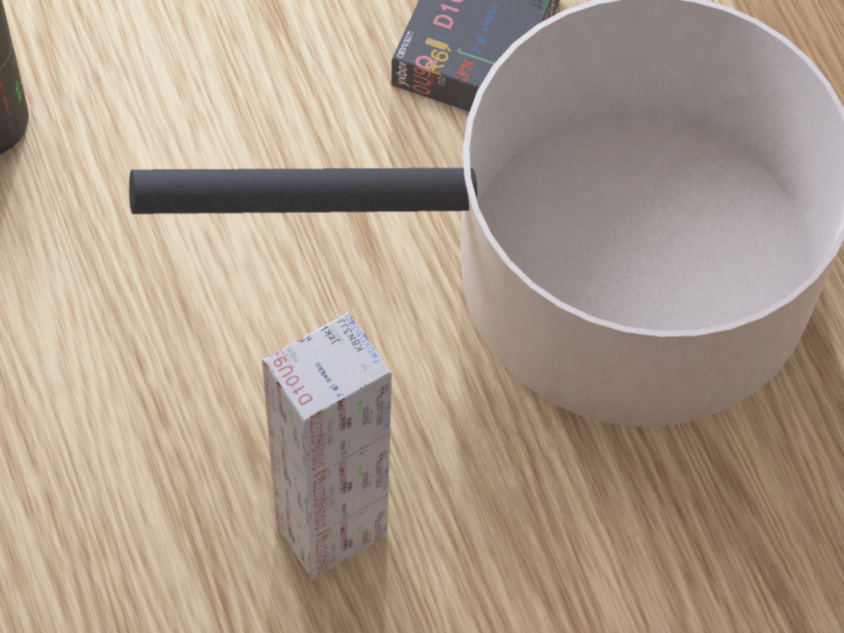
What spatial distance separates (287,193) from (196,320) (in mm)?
140

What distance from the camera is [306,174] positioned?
3.897ft

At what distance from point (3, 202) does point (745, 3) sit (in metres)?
1.256

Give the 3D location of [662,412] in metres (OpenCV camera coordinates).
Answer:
(0.125, 0.050, 1.256)

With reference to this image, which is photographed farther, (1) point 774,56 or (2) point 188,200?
(1) point 774,56

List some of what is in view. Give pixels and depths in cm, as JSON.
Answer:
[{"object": "pot", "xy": [615, 205], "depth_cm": 132.7}]

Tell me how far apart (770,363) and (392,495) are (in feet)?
0.684

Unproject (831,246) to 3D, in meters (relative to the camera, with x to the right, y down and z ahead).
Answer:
(0.212, -0.037, 1.247)

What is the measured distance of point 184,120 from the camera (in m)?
1.350

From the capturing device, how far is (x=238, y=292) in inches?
51.29

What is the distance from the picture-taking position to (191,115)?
4.434 feet

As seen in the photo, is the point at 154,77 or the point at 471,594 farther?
the point at 154,77

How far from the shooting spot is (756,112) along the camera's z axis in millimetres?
1309

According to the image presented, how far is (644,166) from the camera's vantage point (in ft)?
4.393

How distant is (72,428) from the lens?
4.150 ft

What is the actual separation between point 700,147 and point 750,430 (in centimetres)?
17.1

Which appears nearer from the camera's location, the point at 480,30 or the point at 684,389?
the point at 684,389

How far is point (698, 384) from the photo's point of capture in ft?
4.030
